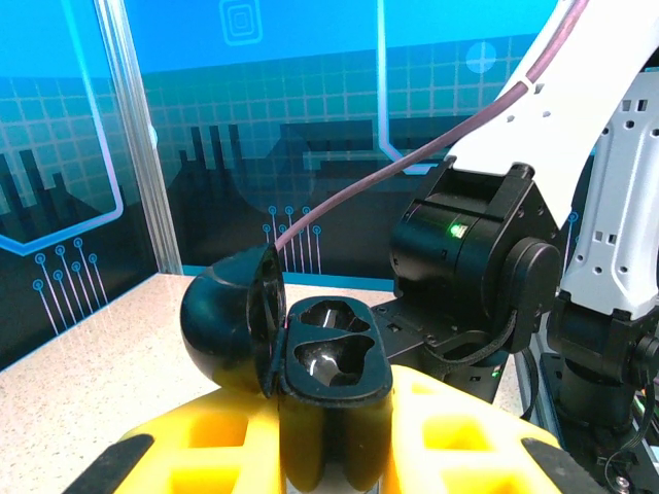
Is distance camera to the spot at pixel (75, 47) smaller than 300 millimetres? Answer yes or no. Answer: no
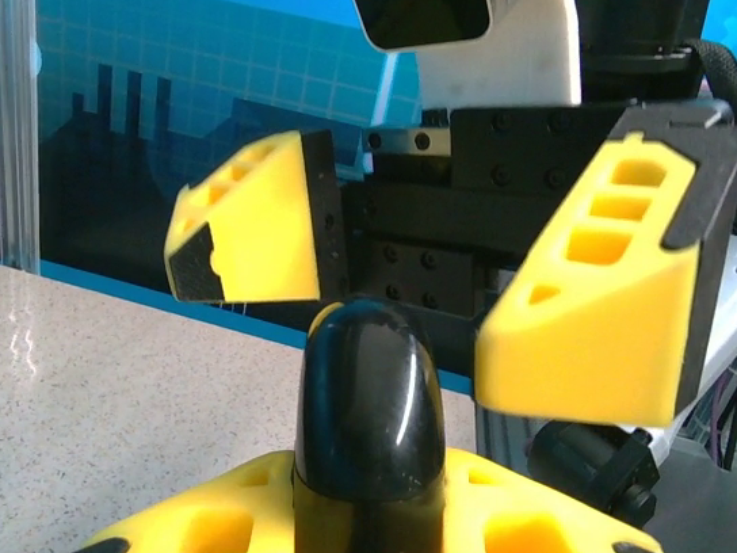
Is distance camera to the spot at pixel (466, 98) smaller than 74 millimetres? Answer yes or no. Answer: no
